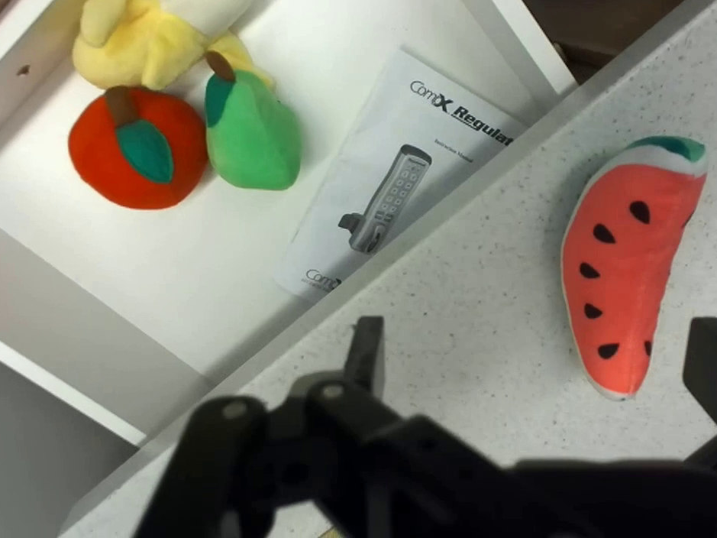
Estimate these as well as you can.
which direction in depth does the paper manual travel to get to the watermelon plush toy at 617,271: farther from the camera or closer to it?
closer
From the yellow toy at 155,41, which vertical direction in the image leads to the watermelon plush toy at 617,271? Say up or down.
down
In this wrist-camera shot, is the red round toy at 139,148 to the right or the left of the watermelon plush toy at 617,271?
left
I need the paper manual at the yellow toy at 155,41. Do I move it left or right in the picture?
left
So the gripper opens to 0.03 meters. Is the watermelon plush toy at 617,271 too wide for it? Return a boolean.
true
